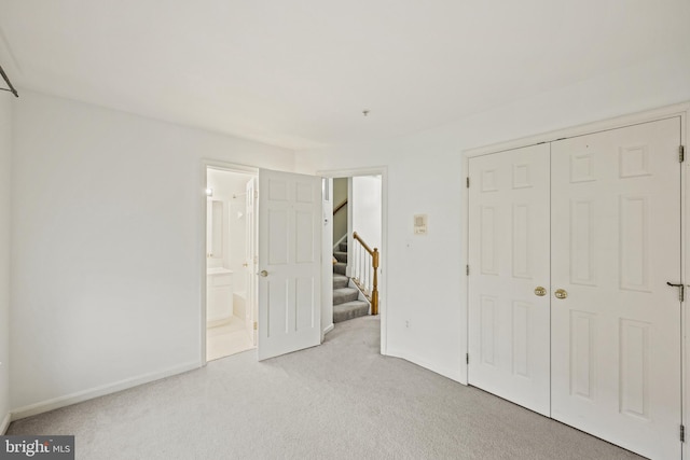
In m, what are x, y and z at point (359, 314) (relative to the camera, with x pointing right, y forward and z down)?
(0.24, 5.05, 1.37)

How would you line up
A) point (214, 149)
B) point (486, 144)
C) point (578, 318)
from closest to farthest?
point (578, 318) → point (486, 144) → point (214, 149)

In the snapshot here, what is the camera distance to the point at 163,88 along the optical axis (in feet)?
7.52

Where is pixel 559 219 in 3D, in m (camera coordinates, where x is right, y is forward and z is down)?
(1.59, 2.30, -0.08)

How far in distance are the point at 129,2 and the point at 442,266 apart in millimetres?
2907

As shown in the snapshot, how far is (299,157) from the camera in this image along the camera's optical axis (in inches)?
159

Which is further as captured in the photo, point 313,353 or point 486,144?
point 313,353

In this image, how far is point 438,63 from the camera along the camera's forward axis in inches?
76.2

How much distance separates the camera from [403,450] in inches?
77.1

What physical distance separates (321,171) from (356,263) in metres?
2.32

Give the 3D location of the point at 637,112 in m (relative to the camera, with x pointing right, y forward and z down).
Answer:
(1.84, 1.95, -0.74)

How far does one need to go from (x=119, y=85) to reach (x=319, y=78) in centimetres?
147

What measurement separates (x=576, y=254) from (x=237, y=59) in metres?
2.64

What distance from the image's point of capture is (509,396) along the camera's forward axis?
2559mm

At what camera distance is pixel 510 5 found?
1.45 metres

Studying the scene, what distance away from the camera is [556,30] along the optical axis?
63.9 inches

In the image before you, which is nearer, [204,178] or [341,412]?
[341,412]

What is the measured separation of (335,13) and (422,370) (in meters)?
3.08

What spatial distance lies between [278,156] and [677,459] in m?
4.13

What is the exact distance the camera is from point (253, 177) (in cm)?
375

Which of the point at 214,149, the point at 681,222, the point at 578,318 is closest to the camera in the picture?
the point at 681,222

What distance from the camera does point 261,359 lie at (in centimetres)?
331

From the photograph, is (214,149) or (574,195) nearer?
(574,195)
